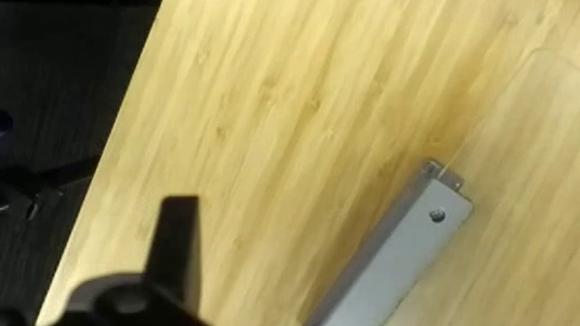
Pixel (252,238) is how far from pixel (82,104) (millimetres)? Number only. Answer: 832
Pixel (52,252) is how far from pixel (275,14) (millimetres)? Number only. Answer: 1005
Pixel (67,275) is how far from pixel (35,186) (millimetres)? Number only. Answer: 66
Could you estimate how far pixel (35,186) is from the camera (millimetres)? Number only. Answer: 502
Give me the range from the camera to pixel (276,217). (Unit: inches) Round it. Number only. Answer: 17
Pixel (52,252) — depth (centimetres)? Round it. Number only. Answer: 132
